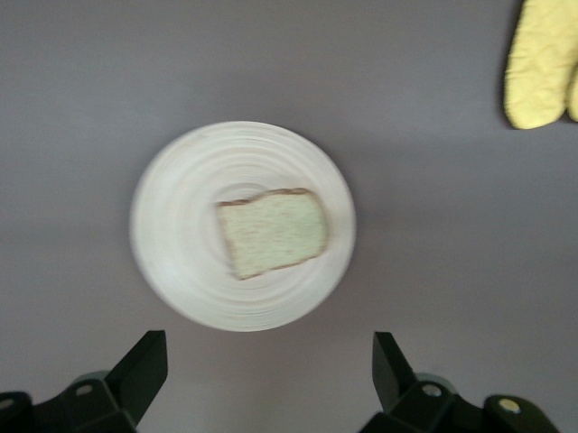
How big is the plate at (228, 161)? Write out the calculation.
Physical size ≈ 32.3 cm
Edges: (130, 226), (354, 226)
Size in pixels = 354 - 130 = 224 px
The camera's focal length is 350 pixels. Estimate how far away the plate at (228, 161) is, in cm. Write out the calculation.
Distance from the camera = focal length × physical size / size in pixels = 350 × 32.3 / 224 = 50.5 cm
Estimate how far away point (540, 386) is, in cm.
64.2
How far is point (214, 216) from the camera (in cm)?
51.1
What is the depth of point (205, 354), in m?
0.571
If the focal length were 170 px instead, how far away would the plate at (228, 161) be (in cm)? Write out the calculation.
Distance from the camera = focal length × physical size / size in pixels = 170 × 32.3 / 224 = 24.5 cm
